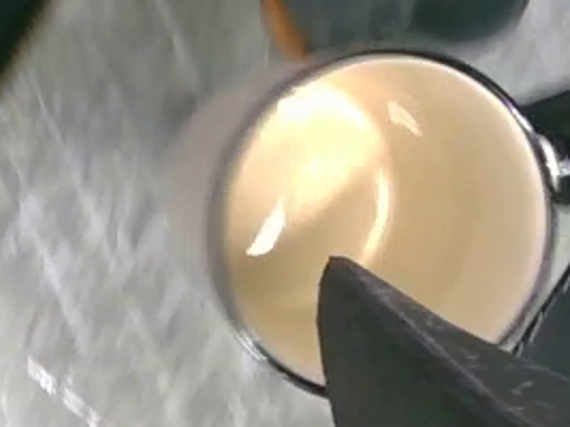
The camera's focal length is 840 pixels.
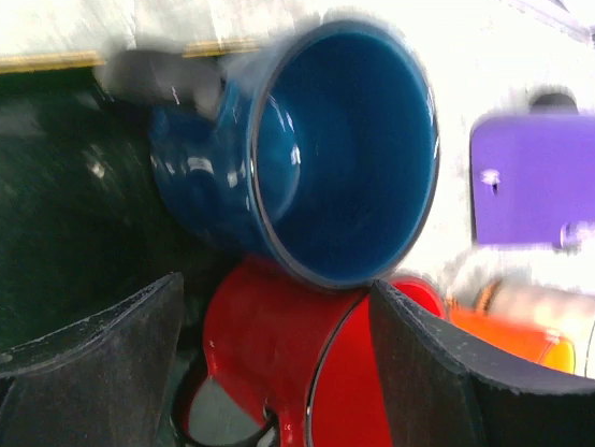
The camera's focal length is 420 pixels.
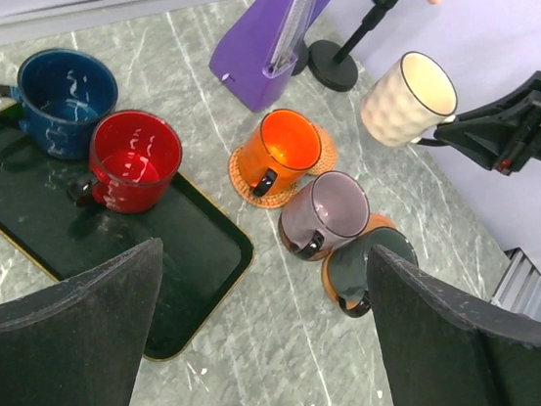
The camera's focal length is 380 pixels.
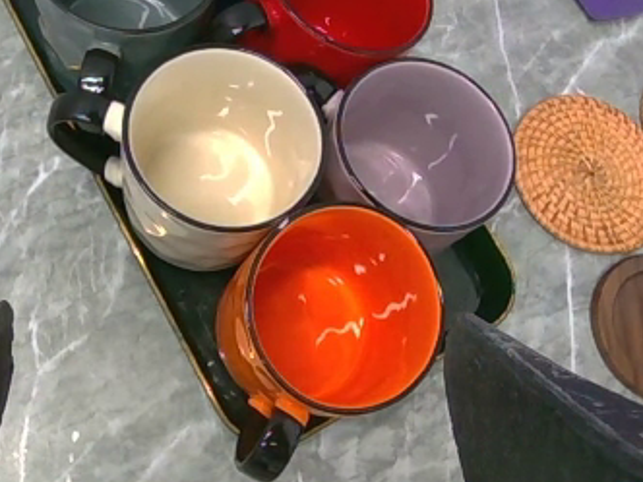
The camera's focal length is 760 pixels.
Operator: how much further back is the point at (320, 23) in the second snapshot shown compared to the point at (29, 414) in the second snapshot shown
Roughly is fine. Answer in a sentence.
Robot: The point at (320, 23) in the second snapshot shown is farther by 0.06 m.
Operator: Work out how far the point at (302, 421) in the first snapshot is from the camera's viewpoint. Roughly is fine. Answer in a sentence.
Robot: Its depth is about 0.44 m.
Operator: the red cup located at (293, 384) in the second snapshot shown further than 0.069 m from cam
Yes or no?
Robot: Yes.
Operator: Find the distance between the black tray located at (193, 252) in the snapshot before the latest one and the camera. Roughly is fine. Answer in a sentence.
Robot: The black tray located at (193, 252) in the snapshot before the latest one sits about 0.46 m away.
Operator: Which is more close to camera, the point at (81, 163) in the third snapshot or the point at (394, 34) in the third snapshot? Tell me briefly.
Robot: Going with the point at (81, 163) in the third snapshot.
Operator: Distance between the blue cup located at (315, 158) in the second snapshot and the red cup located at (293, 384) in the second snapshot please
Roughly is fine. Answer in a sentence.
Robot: I'd say 0.11 m.
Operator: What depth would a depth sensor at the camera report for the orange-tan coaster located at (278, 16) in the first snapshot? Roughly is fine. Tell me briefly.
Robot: Close to 0.42 m.
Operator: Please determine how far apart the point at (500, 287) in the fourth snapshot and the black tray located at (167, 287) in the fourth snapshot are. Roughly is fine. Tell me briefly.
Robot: Approximately 0.18 m.
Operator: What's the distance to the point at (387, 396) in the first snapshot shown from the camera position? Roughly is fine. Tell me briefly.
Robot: About 0.11 m.
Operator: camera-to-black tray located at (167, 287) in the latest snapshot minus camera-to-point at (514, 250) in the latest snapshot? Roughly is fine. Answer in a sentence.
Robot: That's about -0.07 m.
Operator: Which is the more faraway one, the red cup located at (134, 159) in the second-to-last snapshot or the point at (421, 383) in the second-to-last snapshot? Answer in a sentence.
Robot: That's the red cup located at (134, 159) in the second-to-last snapshot.
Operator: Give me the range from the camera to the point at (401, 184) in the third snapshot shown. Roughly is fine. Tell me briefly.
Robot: 0.68 m, roughly.
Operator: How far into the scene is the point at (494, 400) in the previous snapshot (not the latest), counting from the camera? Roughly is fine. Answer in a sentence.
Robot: I'd estimate 0.06 m.
